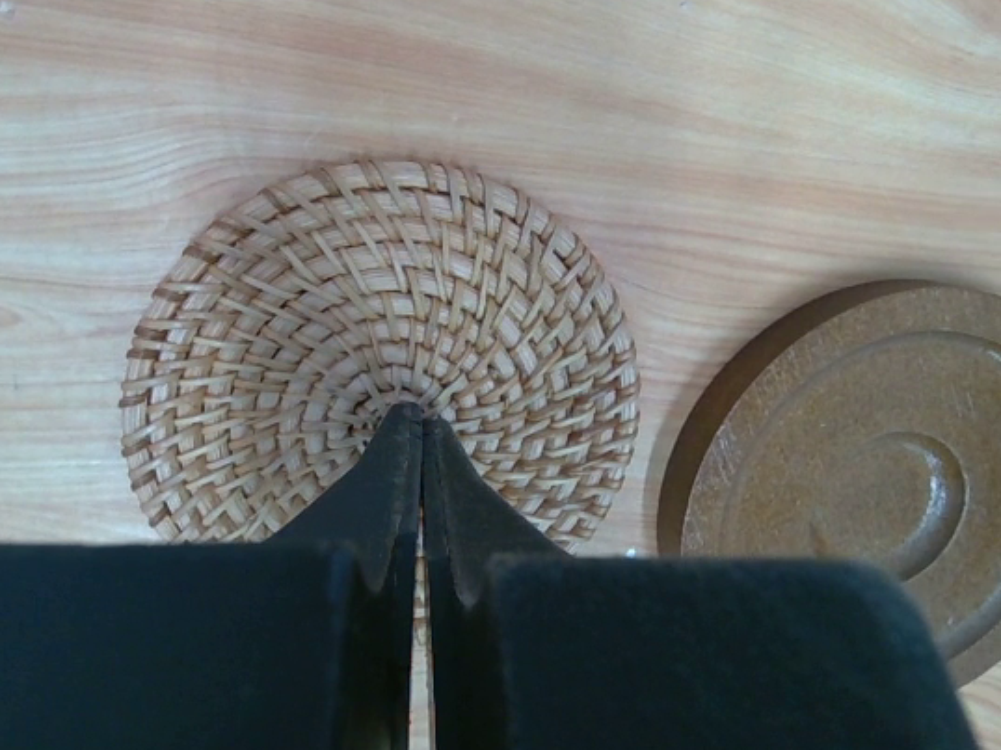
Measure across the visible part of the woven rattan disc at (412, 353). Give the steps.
True size ≈ 10.3 cm
Edges: (130, 348), (632, 357)
Size in the image = √((632 − 130)² + (357 − 348)²) = 502 px
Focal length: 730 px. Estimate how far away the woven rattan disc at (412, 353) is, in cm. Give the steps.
Depth = focal length × true size / size in the image = 730 × 10.3 / 502 = 15.0 cm
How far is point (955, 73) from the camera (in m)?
0.155
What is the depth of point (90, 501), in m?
0.150
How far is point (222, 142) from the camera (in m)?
0.137
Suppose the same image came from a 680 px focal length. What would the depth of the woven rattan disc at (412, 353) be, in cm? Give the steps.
Depth = focal length × true size / size in the image = 680 × 10.3 / 502 = 14.0 cm
